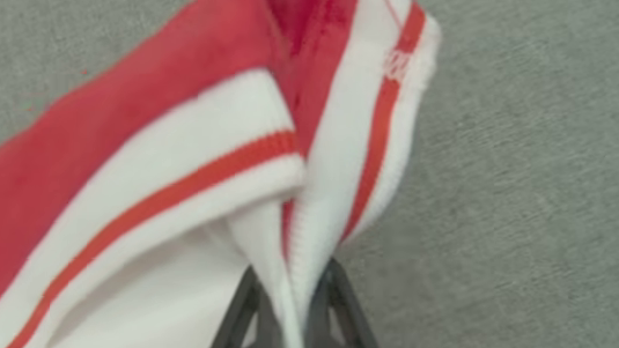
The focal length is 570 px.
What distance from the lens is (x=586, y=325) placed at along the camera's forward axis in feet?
0.571

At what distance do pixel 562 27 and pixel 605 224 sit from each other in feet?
0.241

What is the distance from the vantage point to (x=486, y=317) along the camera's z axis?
17.7cm

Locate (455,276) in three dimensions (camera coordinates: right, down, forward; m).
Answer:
(0.046, 0.033, 0.183)

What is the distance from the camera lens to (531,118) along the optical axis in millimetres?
201

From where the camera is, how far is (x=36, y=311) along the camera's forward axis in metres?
0.153

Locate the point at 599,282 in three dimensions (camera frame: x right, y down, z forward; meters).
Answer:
(0.090, 0.034, 0.179)

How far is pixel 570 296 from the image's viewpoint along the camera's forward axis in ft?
0.582

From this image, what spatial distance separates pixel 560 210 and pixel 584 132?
30mm

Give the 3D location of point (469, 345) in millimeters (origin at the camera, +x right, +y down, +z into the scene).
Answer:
(49, 53, 173)

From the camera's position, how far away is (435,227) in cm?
19.0

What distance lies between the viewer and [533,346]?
172mm

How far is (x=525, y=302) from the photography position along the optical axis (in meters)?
0.178

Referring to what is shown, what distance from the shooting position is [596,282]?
179mm

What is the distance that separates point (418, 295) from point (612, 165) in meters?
0.078

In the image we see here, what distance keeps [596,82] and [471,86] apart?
0.042 metres
